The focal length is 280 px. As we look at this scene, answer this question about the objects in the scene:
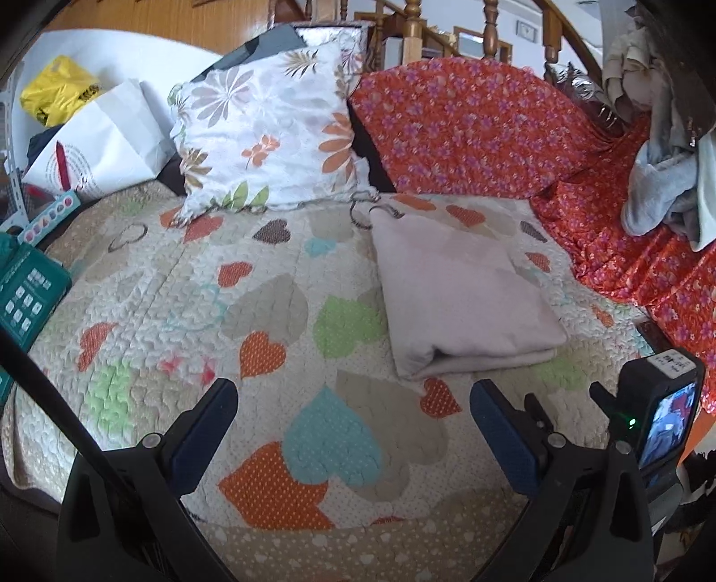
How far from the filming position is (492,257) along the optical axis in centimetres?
36.9

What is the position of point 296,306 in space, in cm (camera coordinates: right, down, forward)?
(-7.1, 0.8, 33.5)

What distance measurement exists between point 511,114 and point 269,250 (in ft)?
2.106

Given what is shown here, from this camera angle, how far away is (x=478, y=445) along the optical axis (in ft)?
0.678

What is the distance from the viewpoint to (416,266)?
12.40 inches

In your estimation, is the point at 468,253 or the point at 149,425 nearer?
the point at 149,425

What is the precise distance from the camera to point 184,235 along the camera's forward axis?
451 mm

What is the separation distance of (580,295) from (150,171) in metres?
1.028

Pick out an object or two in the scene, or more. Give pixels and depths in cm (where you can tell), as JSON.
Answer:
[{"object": "flowered pillow", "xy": [268, 134], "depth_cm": 46.2}, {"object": "heart-patterned quilt", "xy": [268, 323], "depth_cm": 31.3}, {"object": "teal box", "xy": [22, 291]}, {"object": "pale pink cloth", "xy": [461, 295], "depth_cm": 28.9}]

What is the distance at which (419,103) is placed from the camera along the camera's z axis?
19.26 inches

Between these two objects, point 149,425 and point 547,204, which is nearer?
point 149,425

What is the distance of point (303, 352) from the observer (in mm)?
283

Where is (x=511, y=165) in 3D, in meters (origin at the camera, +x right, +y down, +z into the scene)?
(0.411, -0.352, 0.572)

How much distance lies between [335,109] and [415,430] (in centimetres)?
55.4

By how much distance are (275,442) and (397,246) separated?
267mm

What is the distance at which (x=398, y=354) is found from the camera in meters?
0.256

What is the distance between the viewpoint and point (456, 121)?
51.2 cm

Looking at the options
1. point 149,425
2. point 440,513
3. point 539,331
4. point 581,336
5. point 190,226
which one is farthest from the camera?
point 190,226
